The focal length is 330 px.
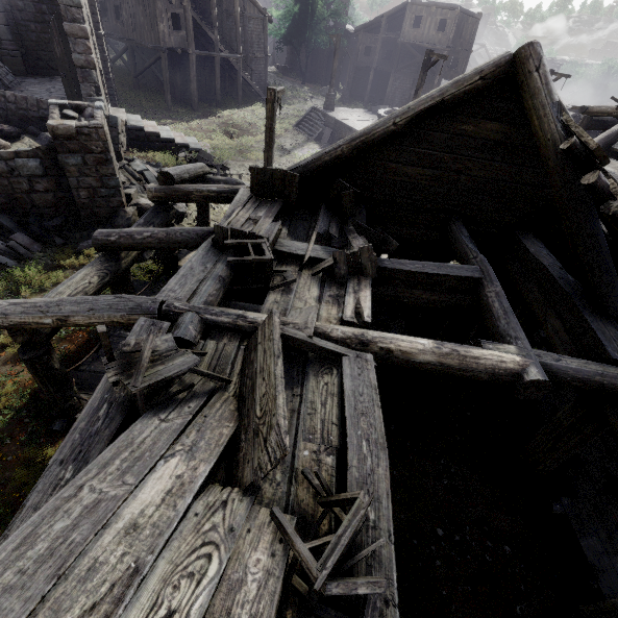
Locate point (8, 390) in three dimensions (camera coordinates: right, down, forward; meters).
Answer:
(-5.71, 1.54, 6.41)

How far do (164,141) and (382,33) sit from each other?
29.7 m

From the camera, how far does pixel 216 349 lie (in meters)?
3.98

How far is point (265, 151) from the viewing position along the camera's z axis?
11.6m

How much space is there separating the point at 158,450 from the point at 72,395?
441 centimetres

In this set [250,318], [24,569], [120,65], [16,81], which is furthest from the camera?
[120,65]

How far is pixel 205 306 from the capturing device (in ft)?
14.1

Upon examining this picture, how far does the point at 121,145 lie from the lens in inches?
558

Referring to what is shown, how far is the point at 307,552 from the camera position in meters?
2.07

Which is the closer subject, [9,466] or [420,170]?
[9,466]

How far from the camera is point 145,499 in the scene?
7.19ft

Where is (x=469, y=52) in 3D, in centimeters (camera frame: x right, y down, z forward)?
(1628, -2604, 3342)

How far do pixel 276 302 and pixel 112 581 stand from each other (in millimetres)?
3519

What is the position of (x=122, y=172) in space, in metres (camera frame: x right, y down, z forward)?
(-7.79, -5.70, 13.91)

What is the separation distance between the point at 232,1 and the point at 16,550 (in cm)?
3823

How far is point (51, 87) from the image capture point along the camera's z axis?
19372 millimetres

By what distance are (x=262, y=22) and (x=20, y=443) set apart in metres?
38.2

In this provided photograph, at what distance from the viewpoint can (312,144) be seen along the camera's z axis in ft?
78.5

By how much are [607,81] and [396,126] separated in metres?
94.0

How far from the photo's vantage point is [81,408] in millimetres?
6371

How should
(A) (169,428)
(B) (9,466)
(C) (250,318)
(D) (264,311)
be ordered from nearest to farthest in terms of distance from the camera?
(A) (169,428) < (C) (250,318) < (D) (264,311) < (B) (9,466)

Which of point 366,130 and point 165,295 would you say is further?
point 366,130

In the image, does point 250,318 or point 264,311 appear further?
point 264,311
